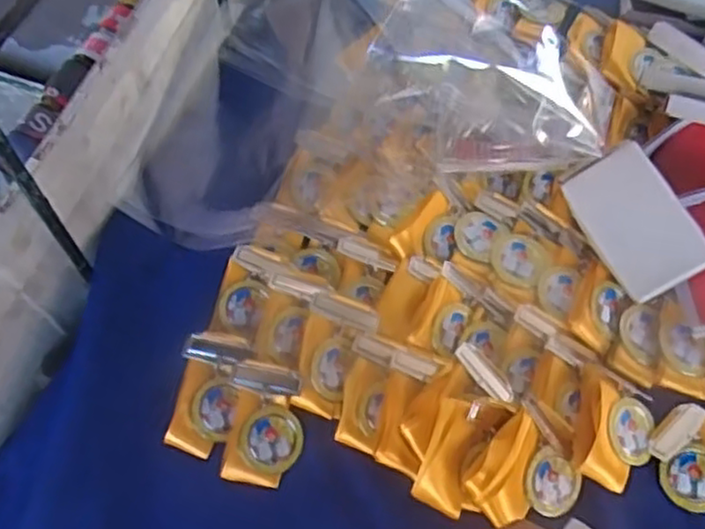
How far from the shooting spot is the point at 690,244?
425mm

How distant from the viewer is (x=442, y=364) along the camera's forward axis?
42.0 cm

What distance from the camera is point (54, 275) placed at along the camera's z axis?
1.379 feet

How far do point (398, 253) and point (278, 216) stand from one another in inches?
3.35

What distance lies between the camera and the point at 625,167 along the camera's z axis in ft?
1.457

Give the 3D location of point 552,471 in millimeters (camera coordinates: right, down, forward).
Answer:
(115, 118, 396)

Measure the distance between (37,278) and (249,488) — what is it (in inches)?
6.85

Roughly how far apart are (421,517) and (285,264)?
0.176m

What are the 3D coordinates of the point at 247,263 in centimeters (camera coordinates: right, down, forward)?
(-6.8, -0.1, 44.8)

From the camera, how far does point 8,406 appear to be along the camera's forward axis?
41.6cm

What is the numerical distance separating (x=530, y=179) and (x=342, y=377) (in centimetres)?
19.3

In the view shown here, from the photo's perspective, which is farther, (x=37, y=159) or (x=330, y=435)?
(x=330, y=435)

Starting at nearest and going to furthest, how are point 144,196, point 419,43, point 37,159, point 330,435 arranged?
point 37,159 < point 330,435 < point 144,196 < point 419,43

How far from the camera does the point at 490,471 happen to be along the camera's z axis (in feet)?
1.247

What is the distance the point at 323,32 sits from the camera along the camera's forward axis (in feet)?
1.694

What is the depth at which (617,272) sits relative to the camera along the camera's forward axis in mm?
439

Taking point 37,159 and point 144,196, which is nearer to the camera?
point 37,159

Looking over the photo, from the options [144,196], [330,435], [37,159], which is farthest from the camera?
[144,196]

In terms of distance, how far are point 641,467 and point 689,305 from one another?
106mm

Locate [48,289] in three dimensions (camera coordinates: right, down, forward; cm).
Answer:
(-18.4, 1.5, 42.0)

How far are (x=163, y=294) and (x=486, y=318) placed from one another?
0.663 feet

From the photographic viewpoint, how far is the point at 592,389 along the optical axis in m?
0.410
